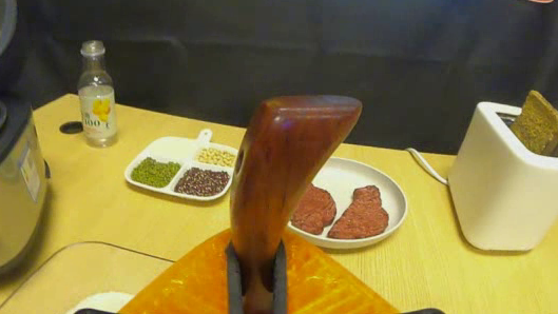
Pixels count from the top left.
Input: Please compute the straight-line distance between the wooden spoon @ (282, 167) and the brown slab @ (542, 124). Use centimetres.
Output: About 42 centimetres.
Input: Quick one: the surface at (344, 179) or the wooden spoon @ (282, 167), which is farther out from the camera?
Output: The surface at (344, 179).
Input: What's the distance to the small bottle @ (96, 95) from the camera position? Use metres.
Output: About 0.49 metres.
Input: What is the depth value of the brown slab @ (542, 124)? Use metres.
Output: About 0.34 metres.
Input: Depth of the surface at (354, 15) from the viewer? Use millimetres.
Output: About 675 millimetres.
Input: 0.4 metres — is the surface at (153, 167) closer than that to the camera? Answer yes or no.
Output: No.
